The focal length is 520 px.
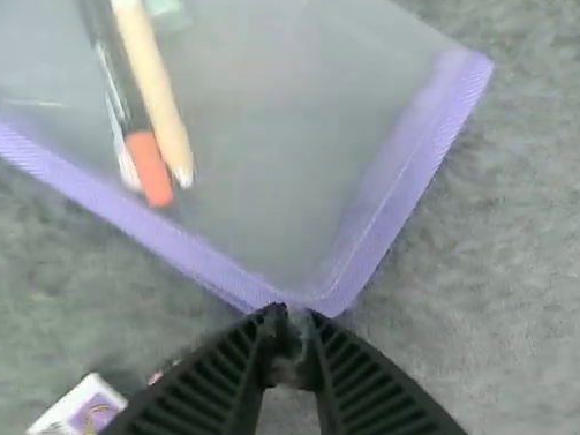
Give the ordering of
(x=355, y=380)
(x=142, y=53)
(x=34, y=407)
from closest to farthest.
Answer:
(x=355, y=380) < (x=34, y=407) < (x=142, y=53)

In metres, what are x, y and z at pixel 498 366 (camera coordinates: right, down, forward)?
(0.084, 0.060, 0.202)

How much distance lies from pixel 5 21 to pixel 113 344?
0.439 feet

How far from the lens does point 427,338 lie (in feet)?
0.664

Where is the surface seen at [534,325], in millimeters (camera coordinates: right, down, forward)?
(101, 45, 207)

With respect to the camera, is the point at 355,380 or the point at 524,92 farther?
the point at 524,92

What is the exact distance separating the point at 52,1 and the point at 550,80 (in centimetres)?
21.4

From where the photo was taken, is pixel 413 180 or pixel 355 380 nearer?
pixel 355 380

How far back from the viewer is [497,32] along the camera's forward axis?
0.233 metres

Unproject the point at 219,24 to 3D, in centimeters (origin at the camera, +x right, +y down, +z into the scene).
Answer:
(-2.9, -8.0, 22.3)

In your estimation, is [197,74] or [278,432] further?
[197,74]

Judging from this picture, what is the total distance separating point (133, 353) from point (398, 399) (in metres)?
0.126

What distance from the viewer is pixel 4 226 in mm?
200

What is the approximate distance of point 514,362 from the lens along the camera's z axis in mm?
203

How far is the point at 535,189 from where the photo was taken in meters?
0.219

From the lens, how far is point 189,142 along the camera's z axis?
21.2 cm

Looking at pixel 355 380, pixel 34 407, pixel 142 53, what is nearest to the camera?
pixel 355 380

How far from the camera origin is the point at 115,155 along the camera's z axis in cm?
20.8

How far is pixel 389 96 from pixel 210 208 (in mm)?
89

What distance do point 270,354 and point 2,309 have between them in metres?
0.122

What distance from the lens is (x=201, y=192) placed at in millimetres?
208

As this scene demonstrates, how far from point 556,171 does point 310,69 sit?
116 millimetres

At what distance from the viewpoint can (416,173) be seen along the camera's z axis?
21.0cm
